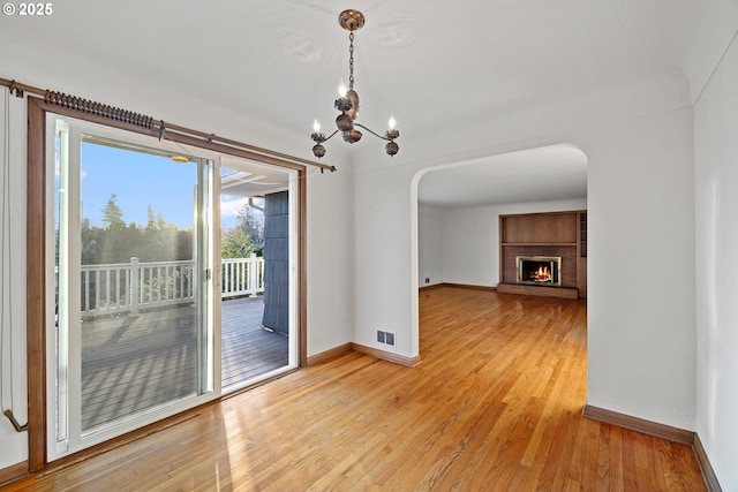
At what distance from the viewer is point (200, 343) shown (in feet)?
8.26

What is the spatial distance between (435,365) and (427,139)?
2.30 metres

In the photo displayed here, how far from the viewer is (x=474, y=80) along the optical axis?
209 cm

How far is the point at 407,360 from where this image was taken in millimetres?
3242

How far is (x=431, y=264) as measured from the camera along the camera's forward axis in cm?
867

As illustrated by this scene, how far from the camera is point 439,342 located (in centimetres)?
398

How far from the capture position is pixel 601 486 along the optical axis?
1.63 m

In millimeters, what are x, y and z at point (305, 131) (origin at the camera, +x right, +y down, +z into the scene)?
(-619, -1105, 3045)

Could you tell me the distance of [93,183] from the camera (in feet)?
6.62

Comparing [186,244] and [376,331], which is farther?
[376,331]

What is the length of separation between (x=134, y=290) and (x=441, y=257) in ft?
25.5

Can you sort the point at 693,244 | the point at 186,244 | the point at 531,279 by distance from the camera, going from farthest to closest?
the point at 531,279
the point at 186,244
the point at 693,244

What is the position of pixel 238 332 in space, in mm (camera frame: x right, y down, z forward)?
(-1844, 1218, 4434)

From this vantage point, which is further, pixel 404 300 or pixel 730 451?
pixel 404 300

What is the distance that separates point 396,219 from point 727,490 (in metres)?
2.74

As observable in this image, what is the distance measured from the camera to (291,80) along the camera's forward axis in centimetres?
209

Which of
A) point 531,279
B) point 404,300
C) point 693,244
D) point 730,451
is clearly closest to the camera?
point 730,451

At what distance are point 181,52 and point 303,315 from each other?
233cm

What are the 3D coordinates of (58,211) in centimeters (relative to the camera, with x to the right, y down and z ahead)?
(-183, -20, 186)

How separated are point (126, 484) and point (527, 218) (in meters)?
8.29

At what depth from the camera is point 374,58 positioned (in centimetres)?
182

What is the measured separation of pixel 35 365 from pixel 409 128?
3.08 meters

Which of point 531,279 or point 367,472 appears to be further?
point 531,279
